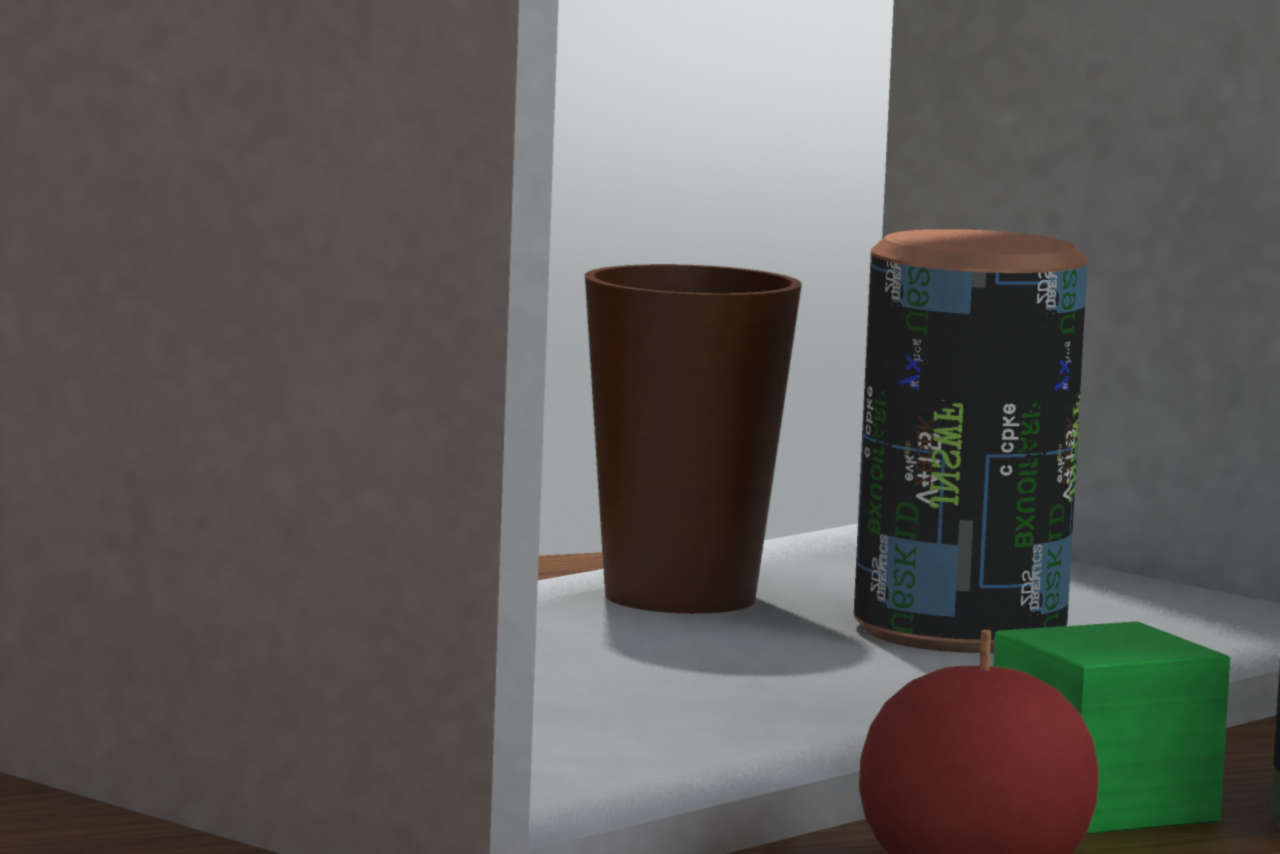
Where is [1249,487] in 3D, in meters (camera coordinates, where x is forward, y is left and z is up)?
(1.496, -0.198, -0.020)

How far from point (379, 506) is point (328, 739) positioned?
6.5 cm

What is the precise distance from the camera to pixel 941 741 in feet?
3.80

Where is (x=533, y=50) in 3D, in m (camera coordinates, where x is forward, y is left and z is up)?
(1.111, 0.026, 0.091)

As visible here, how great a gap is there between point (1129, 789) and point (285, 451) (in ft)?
0.82

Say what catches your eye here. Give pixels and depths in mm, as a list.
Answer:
- can [968,436]: 1385 mm
- cube [1137,715]: 1244 mm

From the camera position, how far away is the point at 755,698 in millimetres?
1328

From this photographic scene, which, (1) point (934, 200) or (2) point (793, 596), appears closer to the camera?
(2) point (793, 596)

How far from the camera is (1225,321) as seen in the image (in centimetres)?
149.6

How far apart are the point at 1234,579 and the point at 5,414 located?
0.45m

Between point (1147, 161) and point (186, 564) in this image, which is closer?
point (186, 564)

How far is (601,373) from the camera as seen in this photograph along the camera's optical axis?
1.44 meters

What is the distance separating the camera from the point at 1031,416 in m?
1.39

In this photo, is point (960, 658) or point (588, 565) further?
point (588, 565)

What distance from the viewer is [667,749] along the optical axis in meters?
1.26

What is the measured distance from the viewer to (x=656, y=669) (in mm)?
1360

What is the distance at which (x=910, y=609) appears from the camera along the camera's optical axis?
4.588 ft

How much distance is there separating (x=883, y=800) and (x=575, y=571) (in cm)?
41.3
